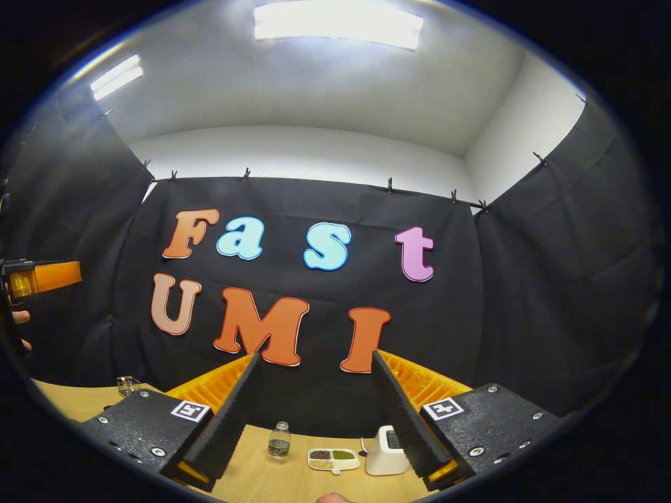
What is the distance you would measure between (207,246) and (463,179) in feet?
8.592

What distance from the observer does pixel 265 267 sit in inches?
31.42

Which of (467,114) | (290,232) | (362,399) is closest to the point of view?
(362,399)

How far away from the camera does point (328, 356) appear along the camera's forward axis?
0.681 meters

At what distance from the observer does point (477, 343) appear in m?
0.696

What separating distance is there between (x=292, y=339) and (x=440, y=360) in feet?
1.843

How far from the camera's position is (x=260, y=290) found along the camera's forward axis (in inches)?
29.49

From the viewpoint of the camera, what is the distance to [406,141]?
2.212 metres

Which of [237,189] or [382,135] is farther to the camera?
[382,135]

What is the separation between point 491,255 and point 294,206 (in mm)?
897

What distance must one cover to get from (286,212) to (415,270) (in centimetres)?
58.7

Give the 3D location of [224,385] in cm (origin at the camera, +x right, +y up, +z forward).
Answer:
(-6.3, -9.1, 9.8)

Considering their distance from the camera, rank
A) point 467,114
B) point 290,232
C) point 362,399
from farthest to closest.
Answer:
point 467,114 → point 290,232 → point 362,399

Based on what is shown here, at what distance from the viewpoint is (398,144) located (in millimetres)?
2235

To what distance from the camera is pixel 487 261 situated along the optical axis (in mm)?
825

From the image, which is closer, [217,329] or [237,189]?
[217,329]

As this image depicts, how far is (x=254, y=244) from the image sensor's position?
0.836 m

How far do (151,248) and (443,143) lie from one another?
2.898 m

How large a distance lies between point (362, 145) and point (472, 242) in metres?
1.755

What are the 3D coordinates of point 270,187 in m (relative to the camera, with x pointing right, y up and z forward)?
(-0.299, 0.340, 0.976)

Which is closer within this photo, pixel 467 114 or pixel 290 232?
pixel 290 232

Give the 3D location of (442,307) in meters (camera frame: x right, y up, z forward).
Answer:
(0.421, -0.243, 0.776)

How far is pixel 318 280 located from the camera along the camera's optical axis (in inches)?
30.86
